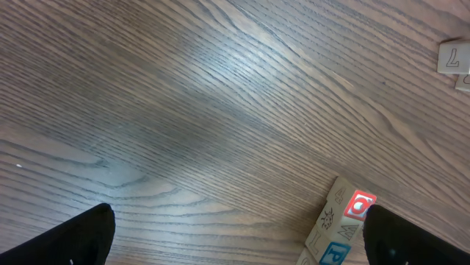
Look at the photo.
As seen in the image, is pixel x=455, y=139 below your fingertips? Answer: No
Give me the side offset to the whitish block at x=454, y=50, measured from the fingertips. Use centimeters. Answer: 21.1 centimeters to the right
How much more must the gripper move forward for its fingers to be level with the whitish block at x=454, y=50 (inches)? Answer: Approximately 6.7 inches
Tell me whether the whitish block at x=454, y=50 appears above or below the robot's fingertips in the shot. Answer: Above
